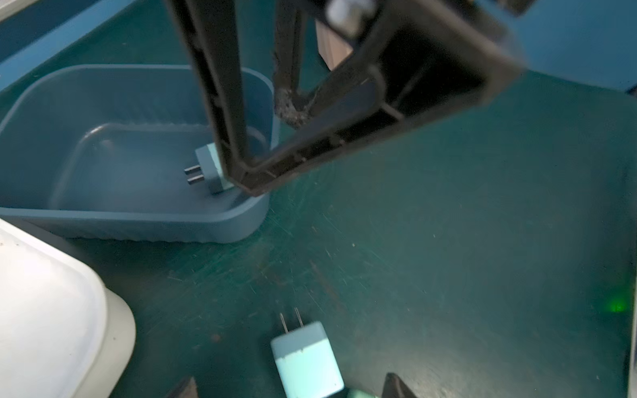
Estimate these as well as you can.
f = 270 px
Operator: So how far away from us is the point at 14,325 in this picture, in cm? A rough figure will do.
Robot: 19
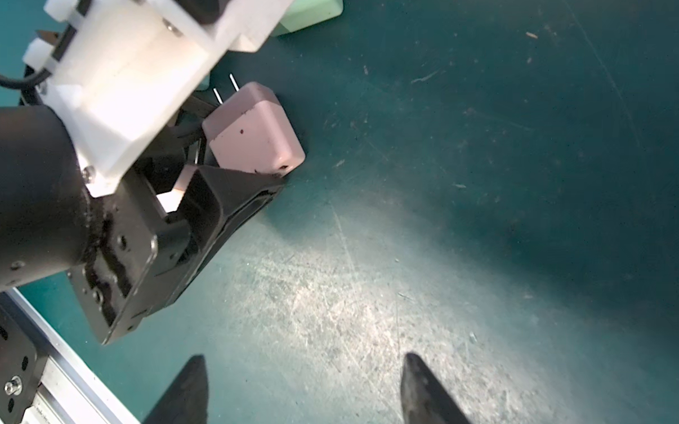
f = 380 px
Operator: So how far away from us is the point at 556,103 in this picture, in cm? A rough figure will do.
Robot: 18
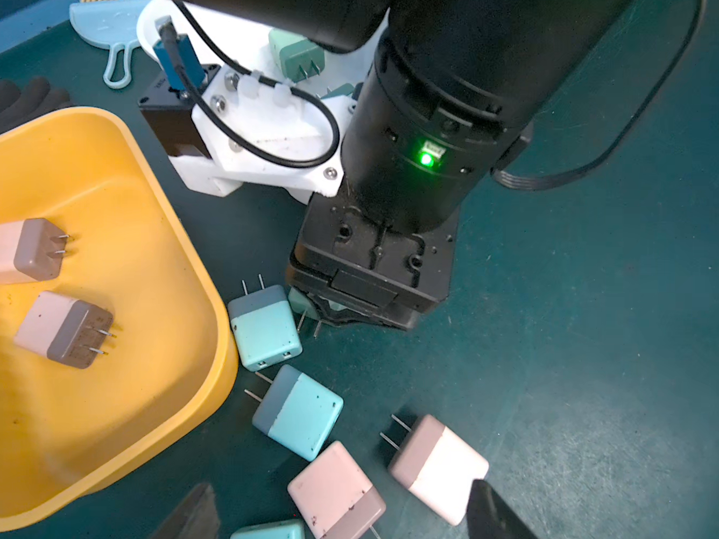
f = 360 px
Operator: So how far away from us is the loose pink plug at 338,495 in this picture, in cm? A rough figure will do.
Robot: 20
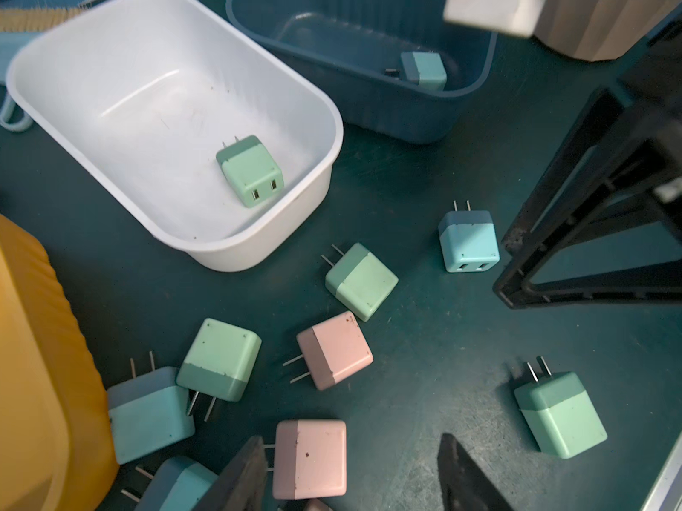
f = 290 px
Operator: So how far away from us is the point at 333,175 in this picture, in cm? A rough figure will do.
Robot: 28
